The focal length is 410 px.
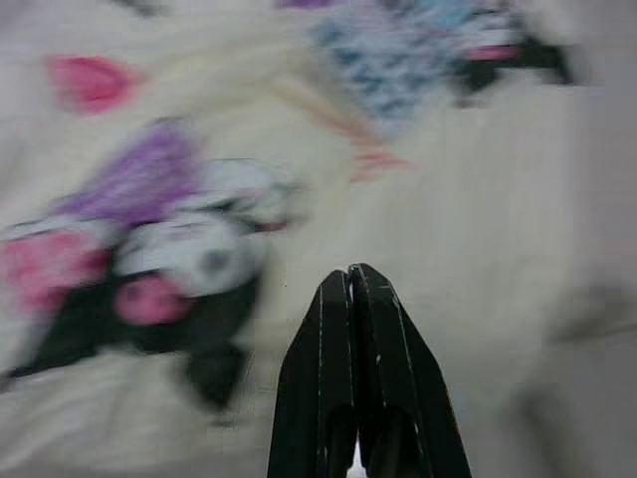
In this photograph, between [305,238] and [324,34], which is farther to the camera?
[324,34]

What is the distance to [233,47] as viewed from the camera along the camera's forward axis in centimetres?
45.1

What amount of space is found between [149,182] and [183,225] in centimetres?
5.5

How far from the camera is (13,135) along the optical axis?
1.169 feet

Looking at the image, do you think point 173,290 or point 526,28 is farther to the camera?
point 526,28

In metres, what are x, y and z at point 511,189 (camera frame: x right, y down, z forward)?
(0.173, -0.046, 0.371)

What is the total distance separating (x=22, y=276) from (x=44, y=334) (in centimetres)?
4.9

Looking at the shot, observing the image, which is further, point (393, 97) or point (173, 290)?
point (393, 97)

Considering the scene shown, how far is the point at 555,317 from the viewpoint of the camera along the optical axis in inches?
13.99

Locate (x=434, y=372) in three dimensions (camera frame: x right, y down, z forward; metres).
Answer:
(0.020, 0.024, 0.072)

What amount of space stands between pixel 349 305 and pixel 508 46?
0.49 m

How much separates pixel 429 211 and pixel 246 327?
186 millimetres

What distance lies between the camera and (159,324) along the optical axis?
312mm

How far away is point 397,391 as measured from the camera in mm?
66

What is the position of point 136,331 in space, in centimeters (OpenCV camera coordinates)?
(-14.3, 7.0, 30.9)

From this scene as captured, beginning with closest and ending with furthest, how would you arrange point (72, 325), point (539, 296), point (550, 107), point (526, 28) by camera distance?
point (72, 325), point (539, 296), point (550, 107), point (526, 28)

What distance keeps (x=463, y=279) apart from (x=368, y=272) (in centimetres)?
26.8

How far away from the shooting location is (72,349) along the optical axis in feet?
1.00

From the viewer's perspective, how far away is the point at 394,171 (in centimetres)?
37.4

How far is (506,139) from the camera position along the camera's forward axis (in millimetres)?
390

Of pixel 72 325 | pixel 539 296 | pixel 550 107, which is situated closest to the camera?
pixel 72 325

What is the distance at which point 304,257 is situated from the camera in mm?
341

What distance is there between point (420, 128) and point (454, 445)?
375 mm
